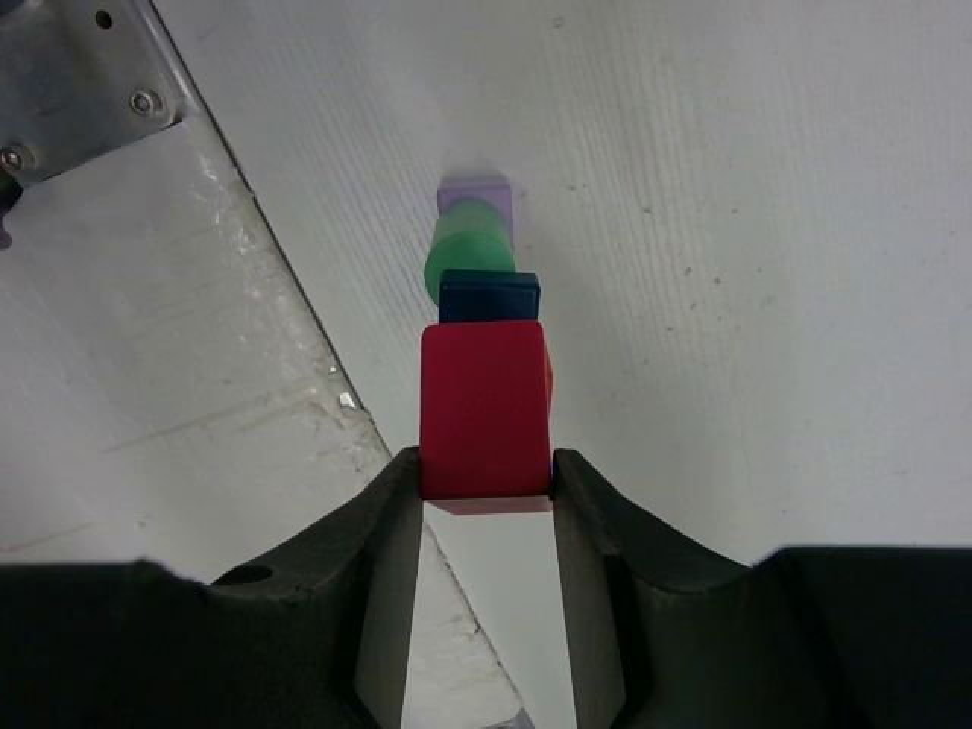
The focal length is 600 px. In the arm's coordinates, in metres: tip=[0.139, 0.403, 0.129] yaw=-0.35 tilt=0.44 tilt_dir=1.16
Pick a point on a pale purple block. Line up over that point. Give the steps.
Pale purple block: pixel (453, 198)
Where the gripper would land: (492, 445)
Gap right in the image ≈ -0.014 m
Gap up in the image ≈ 0.043 m
Image right, in the arm's axes = (cos(yaw), sin(yaw)) = (cos(-0.35), sin(-0.35)) = (0.939, -0.343)
Image up, in the arm's axes = (-sin(yaw), cos(yaw)) = (0.343, 0.939)
Move = gap right * image right + gap up * image up = -0.014 * (0.939, -0.343) + 0.043 * (0.343, 0.939) = (0.002, 0.045) m
Goal = tip + move = (0.139, 0.403) + (0.002, 0.045) = (0.141, 0.448) m
Distance to move = sqrt(0.002^2 + 0.045^2) = 0.045 m
Lined up before the move (within 0.02 m)? 0.045 >= 0.02, so no
